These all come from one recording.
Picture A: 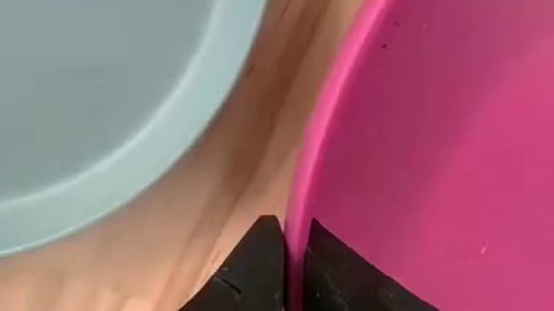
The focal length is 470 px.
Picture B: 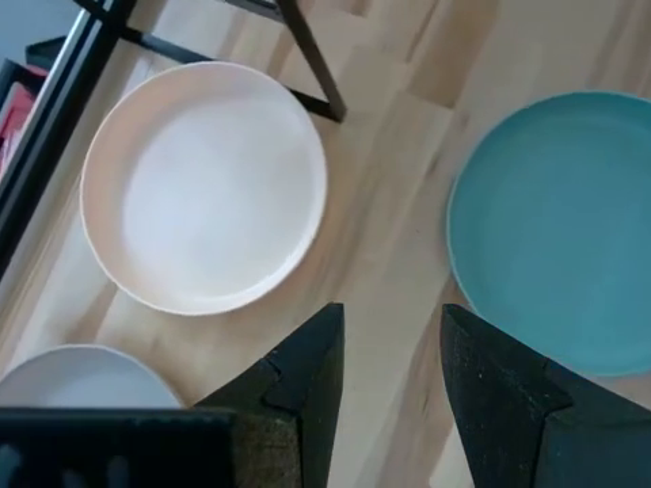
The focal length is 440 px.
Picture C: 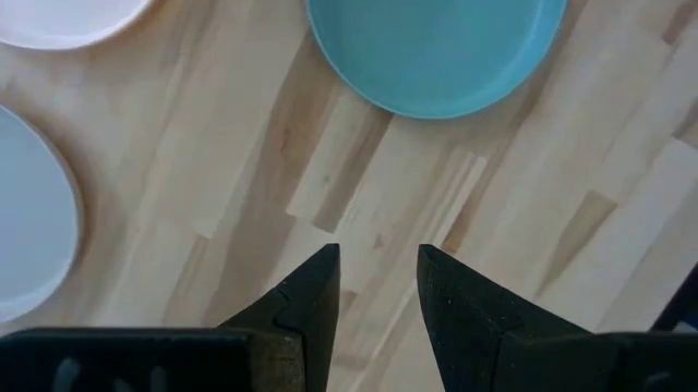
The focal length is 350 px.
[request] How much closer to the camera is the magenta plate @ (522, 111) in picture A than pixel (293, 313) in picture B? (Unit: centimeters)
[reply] 17.5 centimeters.
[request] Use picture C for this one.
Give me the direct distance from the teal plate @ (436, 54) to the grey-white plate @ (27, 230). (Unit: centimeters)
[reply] About 35.1 centimeters.
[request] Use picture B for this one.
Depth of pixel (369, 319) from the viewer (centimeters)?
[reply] About 31.0 centimeters.
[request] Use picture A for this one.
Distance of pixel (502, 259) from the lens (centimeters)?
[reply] About 15.4 centimeters.
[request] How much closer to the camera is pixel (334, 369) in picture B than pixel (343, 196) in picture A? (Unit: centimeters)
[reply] 3.1 centimeters.
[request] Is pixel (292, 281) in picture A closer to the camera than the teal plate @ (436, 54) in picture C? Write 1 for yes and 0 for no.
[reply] 1
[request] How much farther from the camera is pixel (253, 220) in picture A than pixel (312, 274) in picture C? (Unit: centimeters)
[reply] 8.3 centimeters.
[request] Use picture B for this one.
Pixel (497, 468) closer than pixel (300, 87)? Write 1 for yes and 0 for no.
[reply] 1
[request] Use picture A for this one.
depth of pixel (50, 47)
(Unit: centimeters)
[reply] About 13.2 centimeters.
